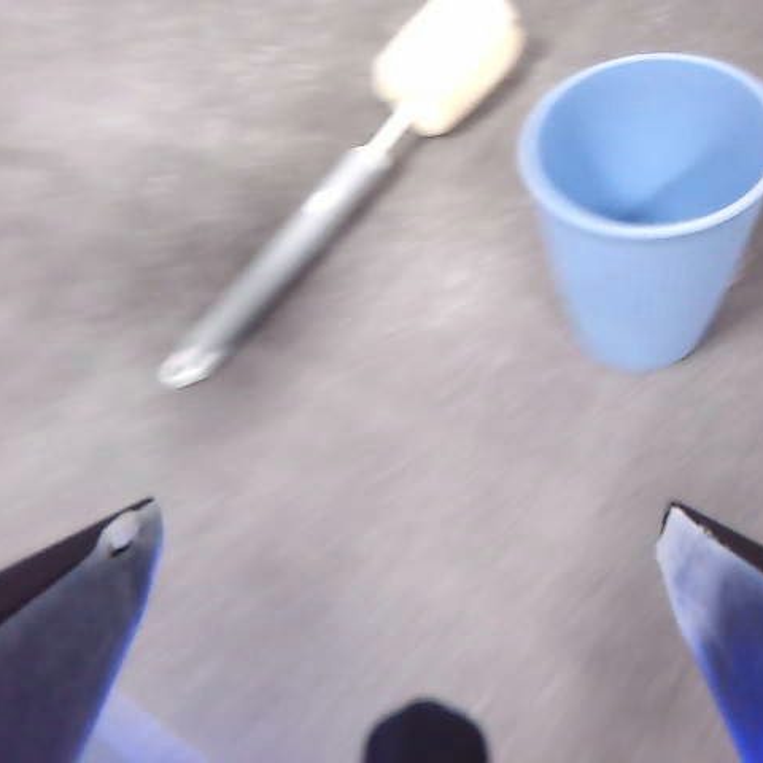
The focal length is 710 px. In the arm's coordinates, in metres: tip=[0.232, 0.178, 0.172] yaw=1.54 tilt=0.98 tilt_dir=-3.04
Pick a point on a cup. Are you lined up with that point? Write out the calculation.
Cup: at (654, 151)
Where the gripper would land if it went straight down: (493, 692)
Gap right in the picture ≈ 0.078 m
Gap up in the picture ≈ 0.170 m
Picture right, in the arm's axes = (cos(yaw), sin(yaw)) = (cos(1.54), sin(1.54)) = (0.031, 1.000)
Picture up, in the arm's axes = (-sin(yaw), cos(yaw)) = (-1.000, 0.031)
Move = gap right × picture right + gap up × picture up = 0.078 × (0.031, 1.000) + 0.170 × (-1.000, 0.031) = (-0.168, 0.083) m
New position = tip + move = (0.232, 0.178) + (-0.168, 0.083) = (0.064, 0.261) m
Length of the move = √((-0.168)² + 0.083²) = 0.187 m
Lined up (within 0.02 m)? 0.187 ≥ 0.02, so no
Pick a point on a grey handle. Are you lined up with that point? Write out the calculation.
Grey handle: at (326, 210)
Where the gripper would land if it went straight down: (493, 692)
Gap right in the picture ≈ -0.073 m
Gap up in the picture ≈ 0.233 m
Picture right, in the arm's axes = (cos(yaw), sin(yaw)) = (cos(1.54), sin(1.54)) = (0.031, 1.000)
Picture up, in the arm's axes = (-sin(yaw), cos(yaw)) = (-1.000, 0.031)
Move = gap right × picture right + gap up × picture up = -0.073 × (0.031, 1.000) + 0.233 × (-1.000, 0.031) = (-0.235, -0.066) m
New position = tip + move = (0.232, 0.178) + (-0.235, -0.066) = (-0.003, 0.112) m
Length of the move = √((-0.235)² + (-0.066)²) = 0.244 m
Lined up (within 0.02 m)? 0.244 ≥ 0.02, so no
